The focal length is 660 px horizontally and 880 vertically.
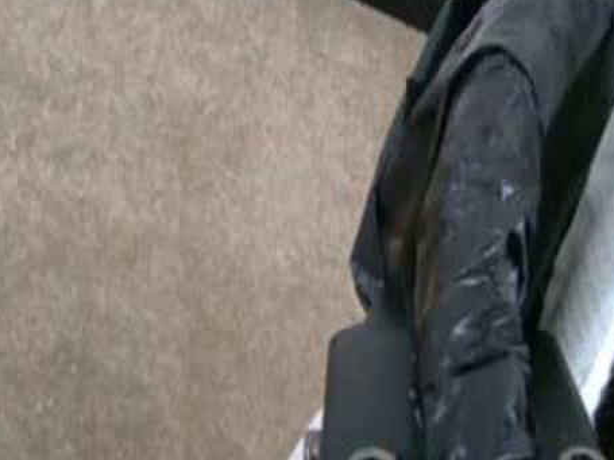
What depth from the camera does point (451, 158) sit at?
0.125m

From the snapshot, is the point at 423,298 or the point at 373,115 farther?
the point at 373,115

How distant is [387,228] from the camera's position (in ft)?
0.504

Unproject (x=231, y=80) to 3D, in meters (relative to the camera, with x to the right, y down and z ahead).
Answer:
(-0.067, -0.102, 0.631)

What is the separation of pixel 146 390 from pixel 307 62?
0.321 m

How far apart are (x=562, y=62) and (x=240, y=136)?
1.600 feet

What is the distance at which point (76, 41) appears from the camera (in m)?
0.575

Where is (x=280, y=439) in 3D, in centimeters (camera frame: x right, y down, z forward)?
(-1.9, 12.1, 50.4)

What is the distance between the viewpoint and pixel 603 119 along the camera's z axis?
0.472 feet

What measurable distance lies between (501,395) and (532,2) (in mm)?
67

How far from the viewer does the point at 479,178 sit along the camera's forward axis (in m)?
0.121

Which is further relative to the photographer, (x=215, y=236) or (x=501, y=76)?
(x=215, y=236)

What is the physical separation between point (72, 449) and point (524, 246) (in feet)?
1.268

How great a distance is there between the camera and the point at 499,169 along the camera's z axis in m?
0.121

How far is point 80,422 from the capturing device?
0.445 metres

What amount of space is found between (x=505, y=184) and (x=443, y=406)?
3.5 cm

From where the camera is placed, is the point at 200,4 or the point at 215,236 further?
the point at 200,4

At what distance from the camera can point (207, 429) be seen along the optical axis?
481 mm

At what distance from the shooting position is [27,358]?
44.9cm

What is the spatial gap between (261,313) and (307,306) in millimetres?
44

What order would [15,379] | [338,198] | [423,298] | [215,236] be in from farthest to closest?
[338,198] > [215,236] > [15,379] > [423,298]

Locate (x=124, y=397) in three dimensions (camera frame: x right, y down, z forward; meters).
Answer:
(-0.125, 0.088, 0.465)

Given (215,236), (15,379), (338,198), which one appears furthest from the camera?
(338,198)
